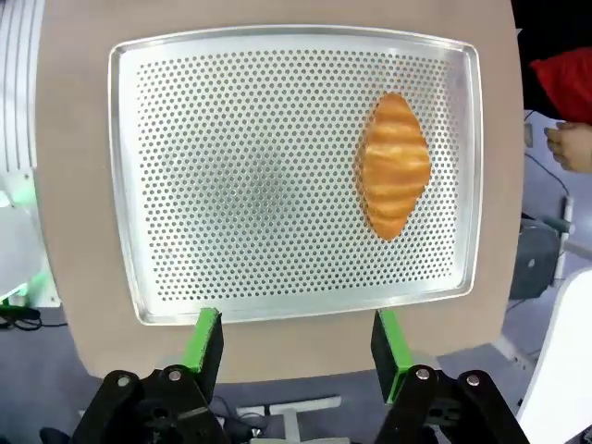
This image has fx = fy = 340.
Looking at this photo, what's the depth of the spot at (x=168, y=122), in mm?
311 mm

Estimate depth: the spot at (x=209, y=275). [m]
0.351 m

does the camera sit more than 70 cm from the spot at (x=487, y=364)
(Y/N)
Y

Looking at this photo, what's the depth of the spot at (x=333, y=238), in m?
0.357 m

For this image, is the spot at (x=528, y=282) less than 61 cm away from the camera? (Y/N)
N

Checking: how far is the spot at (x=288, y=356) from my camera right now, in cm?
39.0 cm

